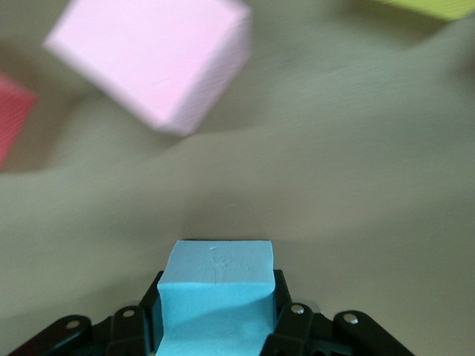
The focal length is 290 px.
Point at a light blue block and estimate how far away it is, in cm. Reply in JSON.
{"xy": [217, 285], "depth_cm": 12.9}
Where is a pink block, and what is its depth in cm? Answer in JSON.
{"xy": [164, 57], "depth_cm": 12.1}
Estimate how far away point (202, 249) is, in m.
0.168
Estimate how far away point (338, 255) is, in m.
0.186
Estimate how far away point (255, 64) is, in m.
0.176
